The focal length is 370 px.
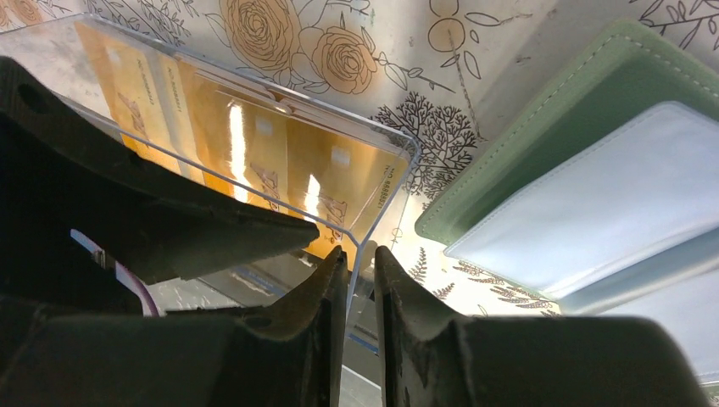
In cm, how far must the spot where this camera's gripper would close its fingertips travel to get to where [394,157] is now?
4.3

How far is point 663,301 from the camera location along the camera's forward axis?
0.440 feet

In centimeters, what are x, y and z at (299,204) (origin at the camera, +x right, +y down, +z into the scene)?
(-3.3, -0.2, 19.1)

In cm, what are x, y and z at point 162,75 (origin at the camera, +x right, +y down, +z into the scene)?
(-10.4, -6.8, 18.9)

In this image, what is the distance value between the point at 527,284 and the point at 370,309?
4.88 inches

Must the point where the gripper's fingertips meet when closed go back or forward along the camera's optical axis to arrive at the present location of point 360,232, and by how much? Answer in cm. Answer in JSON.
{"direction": "forward", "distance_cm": 3.8}

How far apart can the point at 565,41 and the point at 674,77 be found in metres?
0.031

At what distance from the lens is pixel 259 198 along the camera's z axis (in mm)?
203

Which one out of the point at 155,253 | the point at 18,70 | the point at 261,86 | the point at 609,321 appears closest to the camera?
the point at 609,321

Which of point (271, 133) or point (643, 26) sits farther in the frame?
point (271, 133)

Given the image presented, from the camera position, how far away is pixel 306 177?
179mm

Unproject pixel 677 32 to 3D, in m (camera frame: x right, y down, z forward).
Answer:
(0.084, -0.047, 0.097)

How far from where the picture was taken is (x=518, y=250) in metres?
0.142

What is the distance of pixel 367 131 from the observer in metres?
0.159

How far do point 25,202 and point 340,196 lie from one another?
113 mm

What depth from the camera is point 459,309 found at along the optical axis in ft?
0.700

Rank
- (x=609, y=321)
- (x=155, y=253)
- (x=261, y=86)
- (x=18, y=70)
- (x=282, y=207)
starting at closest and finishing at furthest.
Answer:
1. (x=609, y=321)
2. (x=18, y=70)
3. (x=155, y=253)
4. (x=261, y=86)
5. (x=282, y=207)

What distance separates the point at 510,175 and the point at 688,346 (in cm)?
10.8

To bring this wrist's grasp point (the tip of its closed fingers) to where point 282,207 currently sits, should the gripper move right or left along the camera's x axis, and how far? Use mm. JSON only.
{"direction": "left", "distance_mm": 42}

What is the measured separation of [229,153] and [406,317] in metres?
0.151

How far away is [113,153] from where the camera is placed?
0.360ft

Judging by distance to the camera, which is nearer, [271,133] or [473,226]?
[473,226]

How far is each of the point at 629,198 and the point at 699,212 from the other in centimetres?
2.0

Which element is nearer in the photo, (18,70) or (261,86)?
(18,70)

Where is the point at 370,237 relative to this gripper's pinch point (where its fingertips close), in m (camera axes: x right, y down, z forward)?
(0.005, -0.002, 0.053)

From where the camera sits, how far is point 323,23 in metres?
0.140

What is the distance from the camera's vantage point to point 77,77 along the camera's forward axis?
9.03 inches
